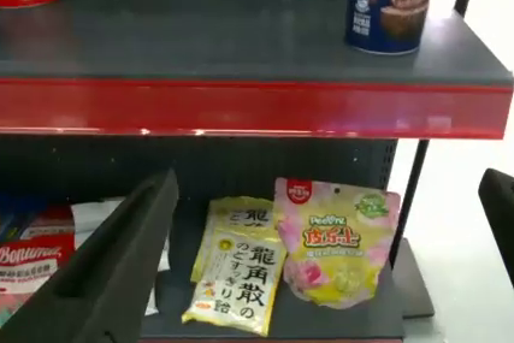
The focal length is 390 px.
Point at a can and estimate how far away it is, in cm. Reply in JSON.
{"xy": [387, 9], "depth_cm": 29.5}
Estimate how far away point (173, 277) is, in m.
0.654
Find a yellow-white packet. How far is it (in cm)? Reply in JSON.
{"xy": [234, 294], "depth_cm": 61.0}
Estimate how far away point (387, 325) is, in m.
0.604
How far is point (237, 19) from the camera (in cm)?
37.7
